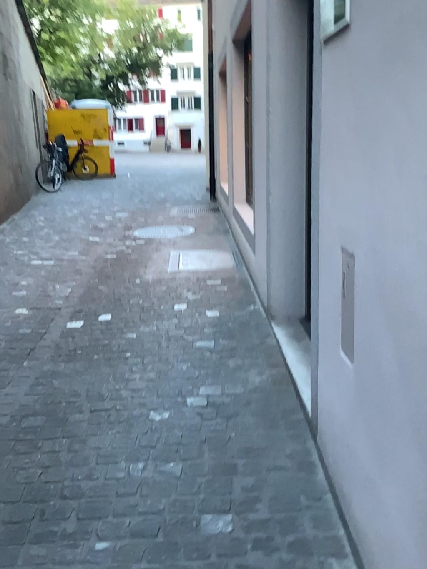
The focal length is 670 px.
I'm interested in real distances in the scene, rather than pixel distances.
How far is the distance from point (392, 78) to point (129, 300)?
333cm

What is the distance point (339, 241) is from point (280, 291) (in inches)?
77.0

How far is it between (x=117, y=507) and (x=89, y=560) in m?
0.26

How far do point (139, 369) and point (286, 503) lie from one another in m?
1.33

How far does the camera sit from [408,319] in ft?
4.42

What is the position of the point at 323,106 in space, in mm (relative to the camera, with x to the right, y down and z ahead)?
(345, -554, 2060)

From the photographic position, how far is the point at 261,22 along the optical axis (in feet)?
11.9

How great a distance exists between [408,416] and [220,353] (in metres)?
2.12

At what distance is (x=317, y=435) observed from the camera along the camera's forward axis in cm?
239

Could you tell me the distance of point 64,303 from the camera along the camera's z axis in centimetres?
453

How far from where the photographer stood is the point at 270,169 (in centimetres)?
380

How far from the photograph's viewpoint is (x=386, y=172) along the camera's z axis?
1.44m

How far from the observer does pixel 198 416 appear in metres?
2.81

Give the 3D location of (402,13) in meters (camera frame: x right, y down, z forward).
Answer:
(0.38, -0.54, 1.32)

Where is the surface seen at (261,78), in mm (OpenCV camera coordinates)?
(273, -1169, 3726)

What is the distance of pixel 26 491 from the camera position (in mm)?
2299

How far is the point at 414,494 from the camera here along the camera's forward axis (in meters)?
1.37

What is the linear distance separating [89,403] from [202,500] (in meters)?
0.93
